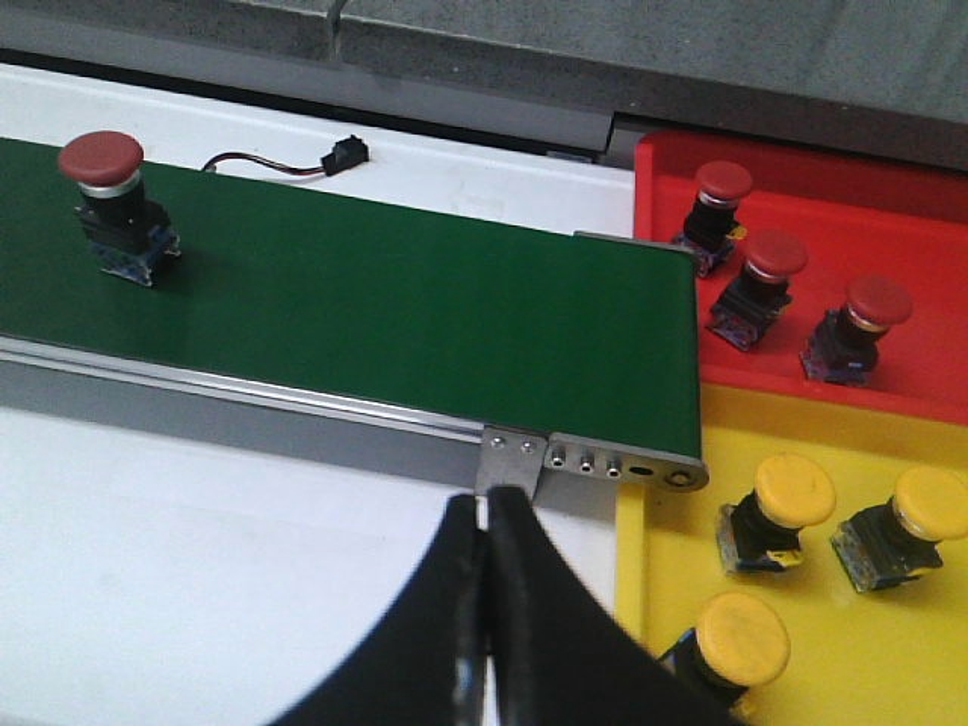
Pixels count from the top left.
In a NumPy image array indexed as img[row, col] with row 0 at the top, is the row index of the red button at (102, 158) larger than that of the yellow button at (741, 634)? no
If a gripper meant to grasp the rightmost of the yellow button at (741, 634) or the red button at (102, 158) in the image slipped onto the other one, which did it end up grasping? the red button
Would moving the gripper leftward in the image take it from the yellow button at (741, 634) toward the red button at (102, 158)? yes
The yellow tray at (879, 658) would fall on which page of a book spread, left or right, if the image is printed as-is? right
If one sentence says the yellow tray at (879, 658) is not left of centre and another says the yellow tray at (879, 658) is not right of centre, which sentence is wrong, the second or the first? the second
